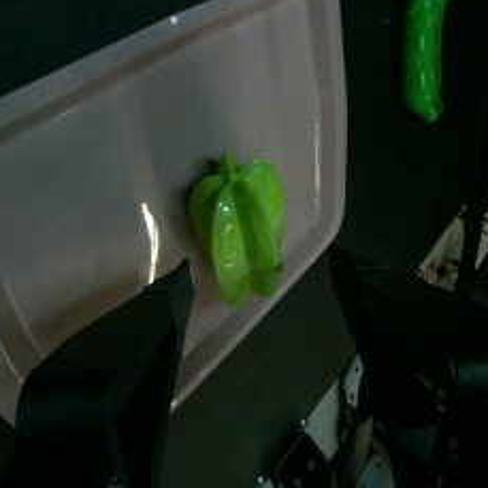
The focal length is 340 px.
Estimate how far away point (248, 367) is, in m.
0.264
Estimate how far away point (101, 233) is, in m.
0.159
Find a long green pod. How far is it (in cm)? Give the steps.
Location: (427, 7)
Edges: (406, 35), (440, 37)
Apparent size = sqrt((440 - 406)^2 + (37 - 35)^2) = 34 px
True size ≈ 2.6 cm
Distance = focal length * true size / apparent size = 340 * 2.6 / 34 = 26.0 cm
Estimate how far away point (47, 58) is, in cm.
13.0
